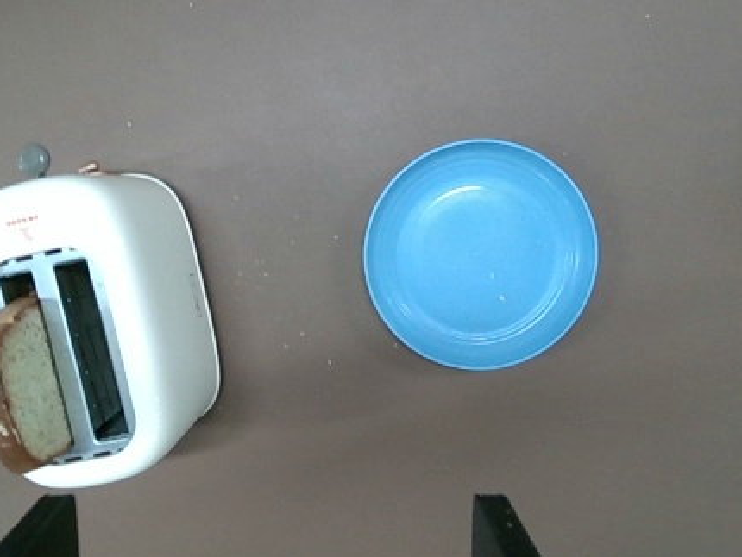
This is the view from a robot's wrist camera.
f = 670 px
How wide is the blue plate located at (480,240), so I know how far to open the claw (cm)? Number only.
19.9
